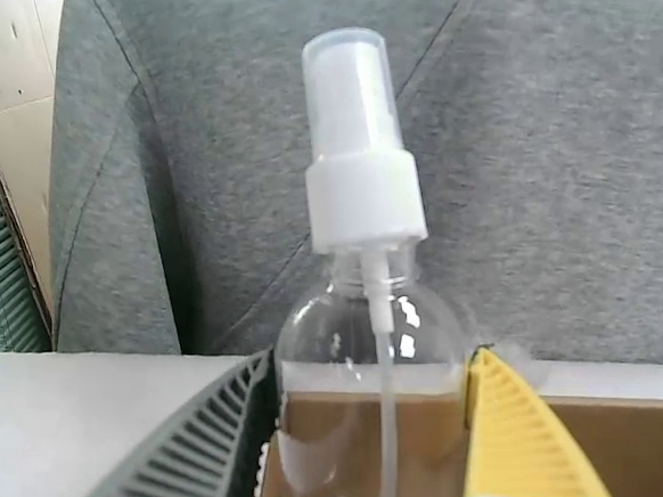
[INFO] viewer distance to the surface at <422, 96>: 23.9 centimetres
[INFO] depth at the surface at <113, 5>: 22.8 centimetres
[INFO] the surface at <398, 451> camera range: 10.0 centimetres
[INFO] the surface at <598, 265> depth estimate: 26.1 centimetres
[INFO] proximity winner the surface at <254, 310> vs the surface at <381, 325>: the surface at <381, 325>
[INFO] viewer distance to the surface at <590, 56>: 23.1 centimetres
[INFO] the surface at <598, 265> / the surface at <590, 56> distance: 10.0 centimetres
